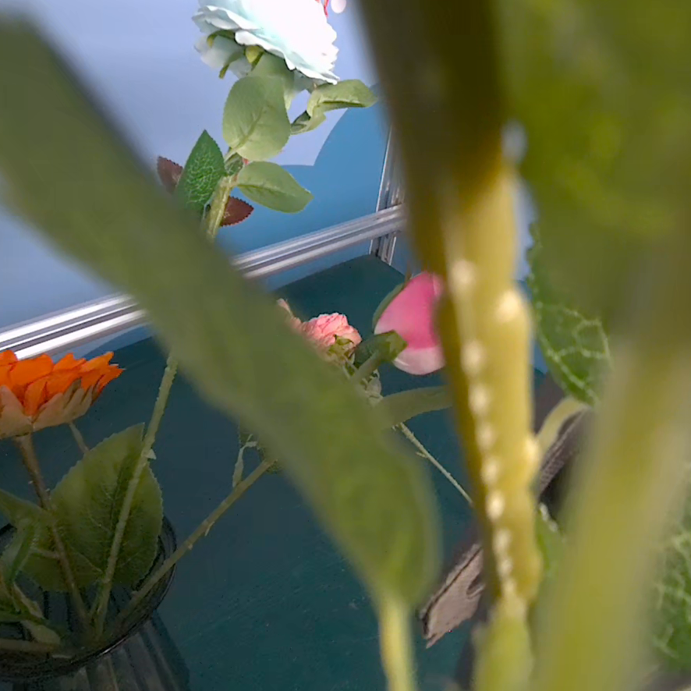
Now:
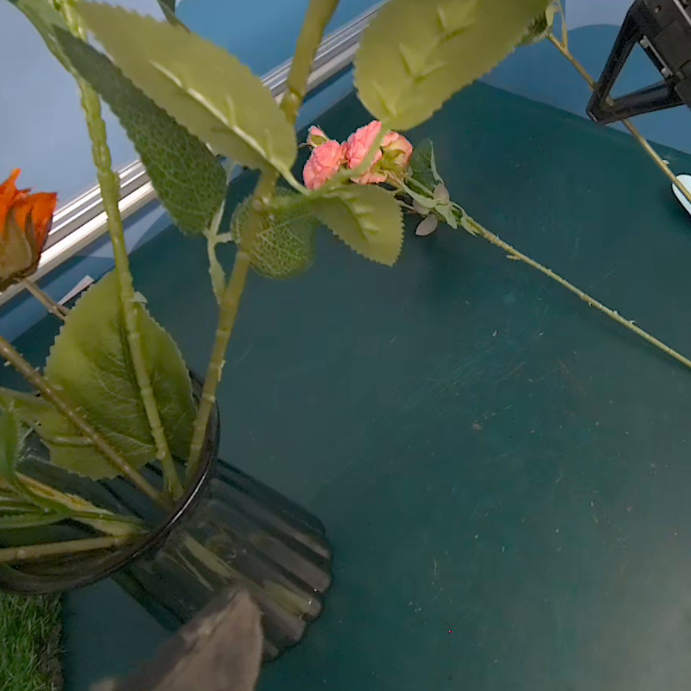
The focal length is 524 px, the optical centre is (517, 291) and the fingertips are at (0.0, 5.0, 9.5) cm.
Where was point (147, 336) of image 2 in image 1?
[142, 482]
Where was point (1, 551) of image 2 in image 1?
out of view
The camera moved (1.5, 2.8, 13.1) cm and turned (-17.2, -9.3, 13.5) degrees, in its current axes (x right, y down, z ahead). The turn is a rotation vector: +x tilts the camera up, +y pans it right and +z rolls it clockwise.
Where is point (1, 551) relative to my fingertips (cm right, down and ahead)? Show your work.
In image 1: out of view, so can't triangulate
Depth ≈ 19.9 cm
Right of the camera ≈ -19.7 cm
Down from the camera ≈ 9.1 cm
Offset = (right, down, depth) − fingertips = (-19.7, 9.1, 19.9) − (0.0, 5.0, 9.5) = (-19.7, 4.1, 10.4) cm
Is that point where the fingertips would close? no
